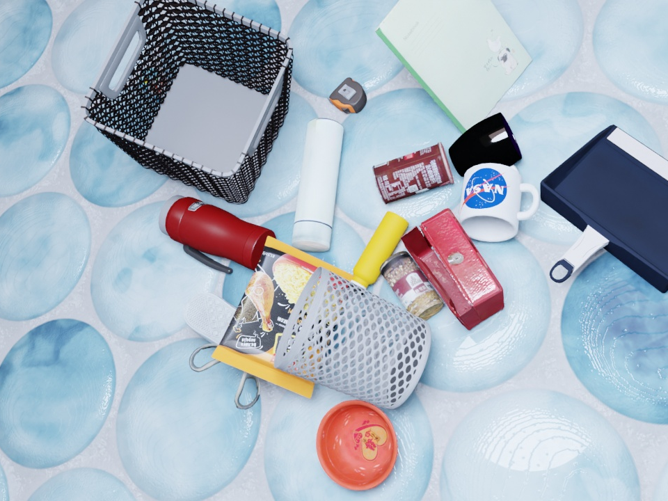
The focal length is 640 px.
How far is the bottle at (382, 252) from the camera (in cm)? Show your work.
Opposite edges: (399, 215), (358, 284)
Actual size across the view ≈ 13.2 cm
Size in pixels = √((399 - 358)² + (284 - 215)²) = 80 px
Distance from the camera = focal length × actual size / size in pixels = 640 × 13.2 / 80 = 105.6 cm
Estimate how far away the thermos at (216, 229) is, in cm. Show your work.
Opposite edges: (161, 210), (263, 250)
Actual size across the view ≈ 19.3 cm
Size in pixels = √((263 - 161)² + (250 - 210)²) = 110 px
Distance from the camera = focal length × actual size / size in pixels = 640 × 19.3 / 110 = 112.3 cm
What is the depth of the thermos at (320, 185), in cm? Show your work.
Opposite edges: (327, 119), (310, 251)
Actual size across the view ≈ 23.2 cm
Size in pixels = √((327 - 310)² + (251 - 119)²) = 133 px
Distance from the camera = focal length × actual size / size in pixels = 640 × 23.2 / 133 = 111.6 cm
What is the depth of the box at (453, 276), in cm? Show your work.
Opposite edges: (422, 222), (488, 318)
Actual size across the view ≈ 17.6 cm
Size in pixels = √((488 - 422)² + (318 - 222)²) = 116 px
Distance from the camera = focal length × actual size / size in pixels = 640 × 17.6 / 116 = 97.1 cm
